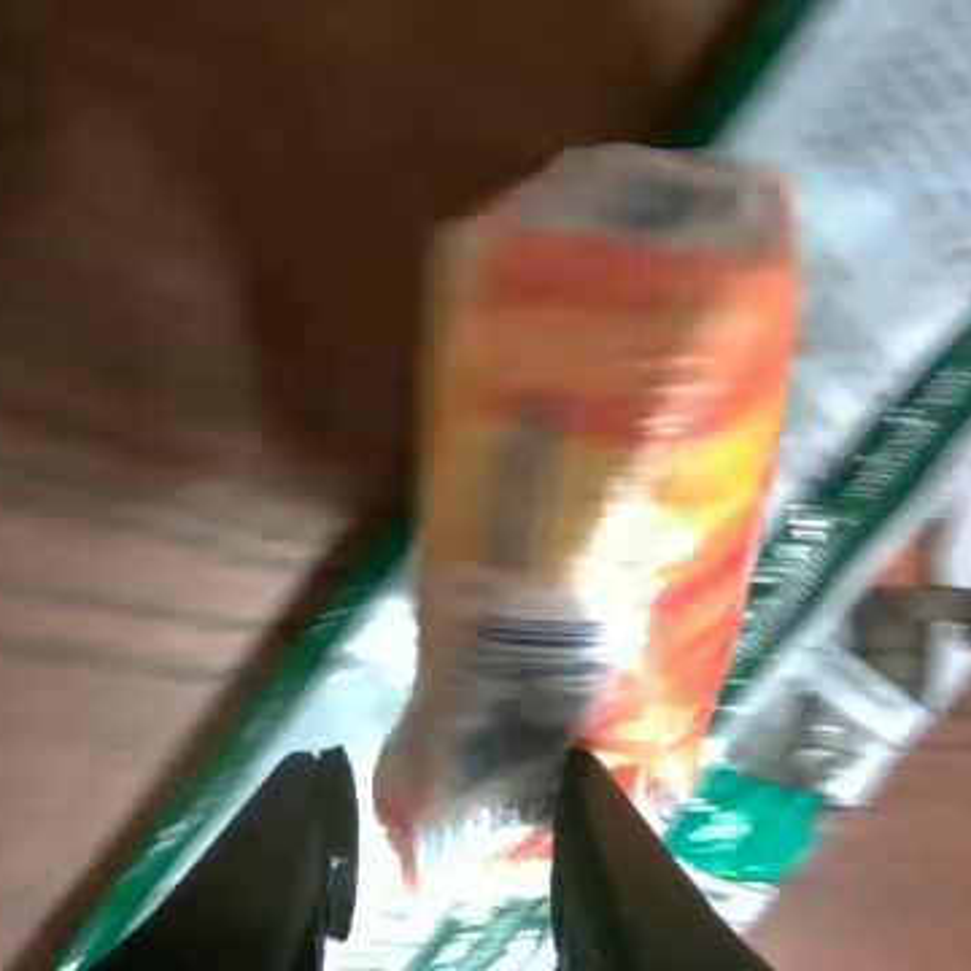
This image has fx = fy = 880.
camera to the orange snack packet seen at (597, 462) distance pls
Reply in plain English. Answer: Depth: 7.9 centimeters.
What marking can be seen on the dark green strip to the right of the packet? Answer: Small white print, too blurry to read.
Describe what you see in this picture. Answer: A blurry, shiny orange and red packet is near two dark gripper fingers, above a green-edged, pale printed item on a brown surface.
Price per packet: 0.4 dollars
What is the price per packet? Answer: The price is 0.4 dollars per packet.
In the wrist-mounted camera's picture, how far above or below the tool's aim does the orange snack packet seen at (597, 462) appear? Reply in plain English. Answer: The orange snack packet seen at (597, 462) is 4.0 centimeters up.
Which side would I find the orange snack packet seen at (597, 462) on relative to my fingers, left or right? Reply in plain English. Answer: Pretty sure it's right.
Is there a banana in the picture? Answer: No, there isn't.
